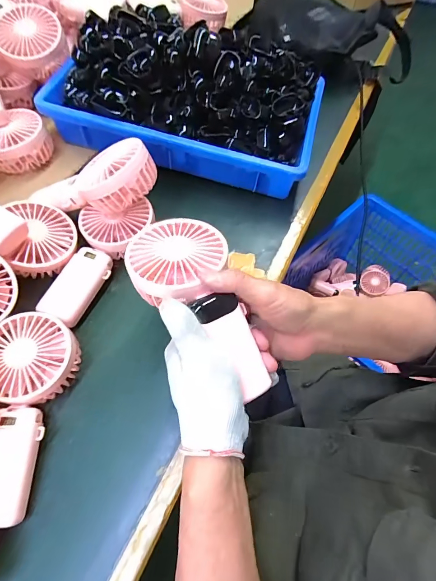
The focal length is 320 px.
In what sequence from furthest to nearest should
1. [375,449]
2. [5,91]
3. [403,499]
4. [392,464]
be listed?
[5,91], [375,449], [392,464], [403,499]

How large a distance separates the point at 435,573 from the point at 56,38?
66.6 centimetres

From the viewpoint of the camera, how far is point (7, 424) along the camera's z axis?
28.6 cm

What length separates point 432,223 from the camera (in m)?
1.778

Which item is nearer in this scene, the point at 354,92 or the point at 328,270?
the point at 354,92

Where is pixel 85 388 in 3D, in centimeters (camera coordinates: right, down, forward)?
(-13.8, 10.4, 33.4)

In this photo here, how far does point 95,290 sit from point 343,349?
27.8 cm

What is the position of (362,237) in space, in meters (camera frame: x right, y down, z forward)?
(0.480, -0.172, 1.044)

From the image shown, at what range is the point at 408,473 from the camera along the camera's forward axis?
8.90 inches

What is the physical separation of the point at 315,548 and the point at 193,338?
0.722 feet

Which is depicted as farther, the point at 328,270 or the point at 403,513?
the point at 328,270

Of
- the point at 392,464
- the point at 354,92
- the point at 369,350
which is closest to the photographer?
the point at 392,464

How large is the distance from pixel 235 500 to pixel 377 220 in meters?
0.971

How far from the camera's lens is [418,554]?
16.2 cm

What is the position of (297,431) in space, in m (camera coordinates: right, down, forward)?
(0.090, 0.159, 0.342)

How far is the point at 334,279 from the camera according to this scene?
3.712ft

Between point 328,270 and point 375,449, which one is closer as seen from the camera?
point 375,449

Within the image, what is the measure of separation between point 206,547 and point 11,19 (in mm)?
652

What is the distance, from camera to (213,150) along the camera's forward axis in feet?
1.395

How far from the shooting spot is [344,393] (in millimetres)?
368

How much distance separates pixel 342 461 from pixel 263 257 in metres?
0.255

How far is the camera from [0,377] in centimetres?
29.4

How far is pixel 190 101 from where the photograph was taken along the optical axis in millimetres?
458
